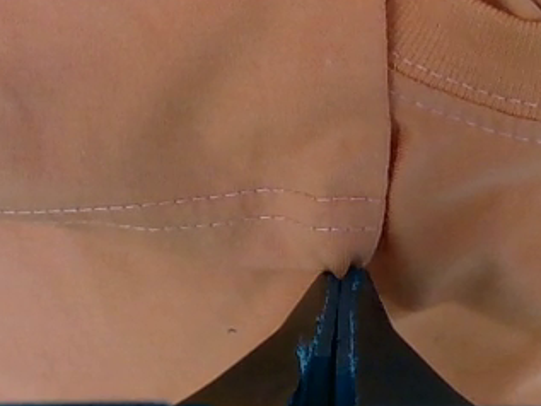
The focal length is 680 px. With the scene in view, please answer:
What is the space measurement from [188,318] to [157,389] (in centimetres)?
2.9

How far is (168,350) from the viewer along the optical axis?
18.6 cm

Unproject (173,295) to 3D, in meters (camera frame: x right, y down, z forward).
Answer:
(-0.024, 0.023, 0.176)

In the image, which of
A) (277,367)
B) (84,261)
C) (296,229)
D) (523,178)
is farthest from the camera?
(84,261)

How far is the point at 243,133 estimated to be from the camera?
14.5 cm

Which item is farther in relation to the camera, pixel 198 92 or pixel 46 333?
pixel 46 333

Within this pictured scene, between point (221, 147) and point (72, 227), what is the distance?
0.047m

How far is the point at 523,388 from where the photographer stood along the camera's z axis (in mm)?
157

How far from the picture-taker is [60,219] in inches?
6.61

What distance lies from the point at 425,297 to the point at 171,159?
65 millimetres

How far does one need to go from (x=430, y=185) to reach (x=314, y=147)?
0.025 meters

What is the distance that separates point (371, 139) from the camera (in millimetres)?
133

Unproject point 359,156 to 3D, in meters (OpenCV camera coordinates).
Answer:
(0.018, -0.009, 0.136)

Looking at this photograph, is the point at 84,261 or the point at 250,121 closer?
the point at 250,121

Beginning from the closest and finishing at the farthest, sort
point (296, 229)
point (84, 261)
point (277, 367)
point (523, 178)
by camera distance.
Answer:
point (277, 367)
point (523, 178)
point (296, 229)
point (84, 261)

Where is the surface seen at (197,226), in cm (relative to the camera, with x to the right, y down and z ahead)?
(-1.7, 0.5, 16.1)

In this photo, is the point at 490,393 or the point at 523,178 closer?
the point at 523,178

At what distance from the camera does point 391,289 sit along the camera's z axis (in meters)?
0.153

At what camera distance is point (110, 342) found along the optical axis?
7.41 inches

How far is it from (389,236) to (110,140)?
64 millimetres

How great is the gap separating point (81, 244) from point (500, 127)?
10.6cm

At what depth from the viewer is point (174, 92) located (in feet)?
0.470

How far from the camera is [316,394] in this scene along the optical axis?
0.085m
